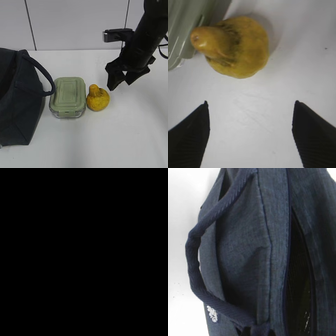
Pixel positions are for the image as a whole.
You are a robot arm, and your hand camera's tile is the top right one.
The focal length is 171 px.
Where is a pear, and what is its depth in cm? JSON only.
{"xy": [237, 45], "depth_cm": 16.7}
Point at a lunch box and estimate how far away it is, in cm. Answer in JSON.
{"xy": [171, 31], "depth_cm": 18.3}
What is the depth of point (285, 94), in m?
0.226
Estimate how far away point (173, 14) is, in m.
0.180
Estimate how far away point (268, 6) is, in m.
0.211
